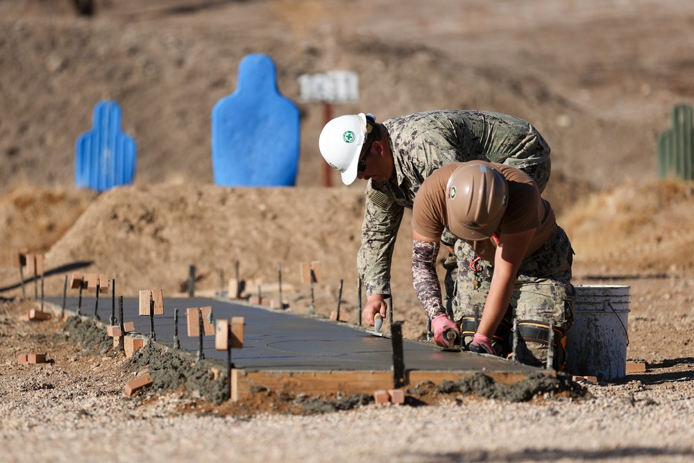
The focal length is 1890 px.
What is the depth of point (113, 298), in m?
13.984
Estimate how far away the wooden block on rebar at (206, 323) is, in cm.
1044.5
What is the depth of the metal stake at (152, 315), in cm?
1176.6
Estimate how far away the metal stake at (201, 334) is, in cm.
1017.6
